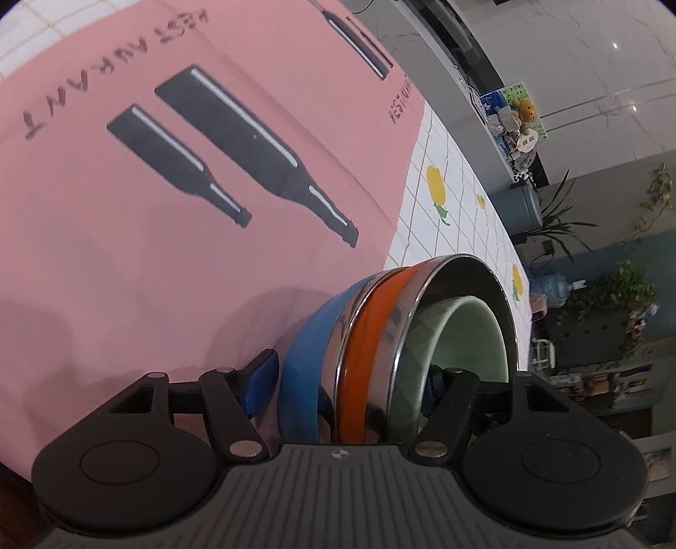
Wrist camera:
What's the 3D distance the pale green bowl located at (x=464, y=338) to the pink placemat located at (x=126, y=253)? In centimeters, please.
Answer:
17.4 cm
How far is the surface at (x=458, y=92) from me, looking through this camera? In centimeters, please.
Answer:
115.1 cm
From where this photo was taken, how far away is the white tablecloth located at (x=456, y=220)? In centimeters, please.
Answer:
37.1 cm
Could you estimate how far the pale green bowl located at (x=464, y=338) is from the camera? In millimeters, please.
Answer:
163 mm
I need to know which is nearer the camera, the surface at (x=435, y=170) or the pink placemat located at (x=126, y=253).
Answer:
the pink placemat located at (x=126, y=253)
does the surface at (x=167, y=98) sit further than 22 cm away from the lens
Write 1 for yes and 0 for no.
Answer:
0
